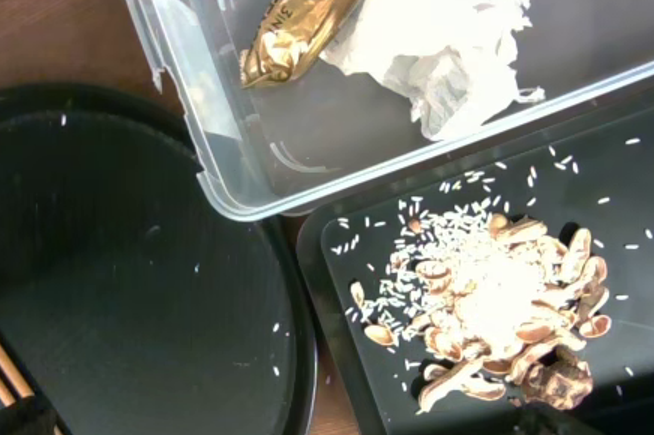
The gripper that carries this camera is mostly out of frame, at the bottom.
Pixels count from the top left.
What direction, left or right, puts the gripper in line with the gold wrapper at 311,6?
right
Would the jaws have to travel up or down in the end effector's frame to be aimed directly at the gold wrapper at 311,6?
up
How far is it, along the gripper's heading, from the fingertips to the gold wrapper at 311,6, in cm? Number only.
24.1
